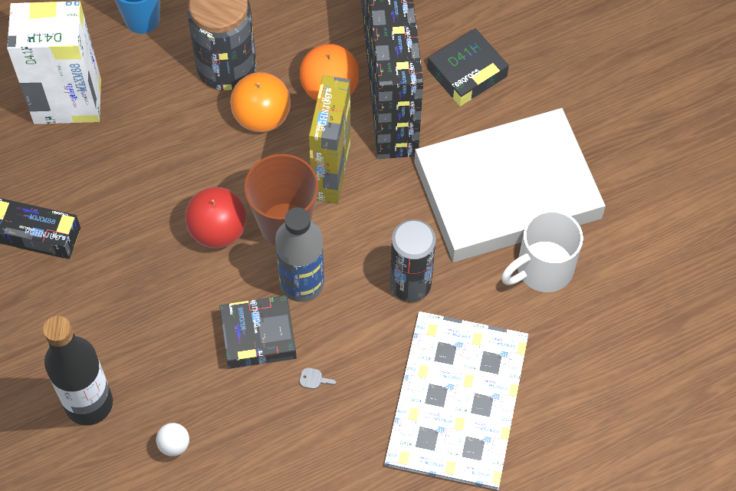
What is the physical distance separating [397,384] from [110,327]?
14.51 inches

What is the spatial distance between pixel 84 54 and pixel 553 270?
25.60 inches

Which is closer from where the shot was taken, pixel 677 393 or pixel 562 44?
pixel 677 393

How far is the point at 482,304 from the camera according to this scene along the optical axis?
2.03 meters

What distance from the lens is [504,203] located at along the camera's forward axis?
205.0 cm

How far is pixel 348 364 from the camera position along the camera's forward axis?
1.99m

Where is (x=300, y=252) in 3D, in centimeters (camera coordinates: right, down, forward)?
(-8.0, 0.9, 191.1)

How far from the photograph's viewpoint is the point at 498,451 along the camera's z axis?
1.93 m

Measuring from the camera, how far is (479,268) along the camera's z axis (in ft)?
6.73

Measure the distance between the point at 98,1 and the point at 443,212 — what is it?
58.8 cm

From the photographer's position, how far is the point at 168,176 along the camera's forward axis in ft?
6.91

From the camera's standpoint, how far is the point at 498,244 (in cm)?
204.9

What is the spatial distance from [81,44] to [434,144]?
46.9cm

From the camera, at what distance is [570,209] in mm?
2047

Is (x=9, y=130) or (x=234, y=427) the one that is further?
(x=9, y=130)

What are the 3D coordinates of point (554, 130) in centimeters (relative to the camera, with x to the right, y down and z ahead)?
(24.5, -15.0, 209.8)
